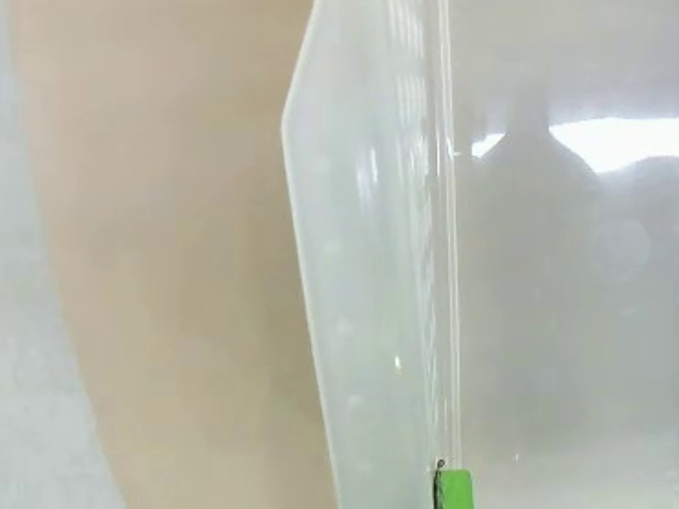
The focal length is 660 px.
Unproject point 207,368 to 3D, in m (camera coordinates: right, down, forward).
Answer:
(-0.039, 0.033, 0.192)

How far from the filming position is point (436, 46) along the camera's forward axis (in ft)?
0.523

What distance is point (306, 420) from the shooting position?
0.192m

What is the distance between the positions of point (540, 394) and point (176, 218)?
11.2 cm

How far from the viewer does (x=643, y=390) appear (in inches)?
6.85

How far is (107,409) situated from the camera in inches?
8.08

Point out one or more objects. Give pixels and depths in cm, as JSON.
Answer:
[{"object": "basket", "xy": [372, 326], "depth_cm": 8.8}]

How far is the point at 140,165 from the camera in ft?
0.575

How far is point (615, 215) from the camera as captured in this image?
165mm

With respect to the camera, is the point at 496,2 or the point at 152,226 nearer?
the point at 496,2

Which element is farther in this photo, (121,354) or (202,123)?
(121,354)

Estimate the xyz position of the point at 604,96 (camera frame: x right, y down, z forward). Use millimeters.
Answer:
(67, -42, 158)

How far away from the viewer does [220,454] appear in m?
0.202

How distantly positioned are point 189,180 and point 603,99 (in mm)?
110

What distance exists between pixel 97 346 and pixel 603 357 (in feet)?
0.496

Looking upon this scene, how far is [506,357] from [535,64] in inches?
3.11

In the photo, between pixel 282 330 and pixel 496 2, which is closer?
pixel 496 2

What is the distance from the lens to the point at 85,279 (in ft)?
0.624
